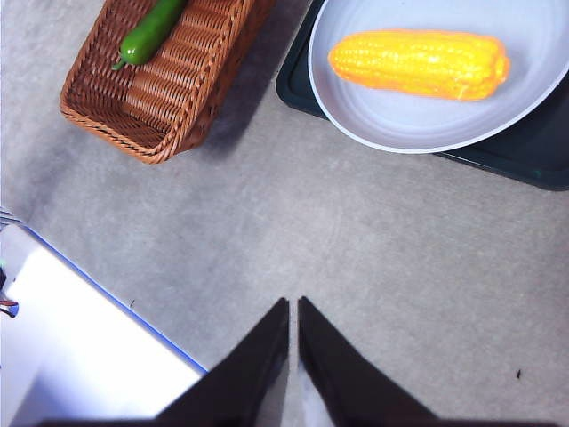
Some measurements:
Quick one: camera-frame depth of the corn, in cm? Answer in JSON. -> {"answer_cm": 28.4}
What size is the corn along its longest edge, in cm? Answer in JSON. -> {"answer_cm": 13.5}
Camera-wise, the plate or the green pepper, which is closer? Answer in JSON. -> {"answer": "plate"}
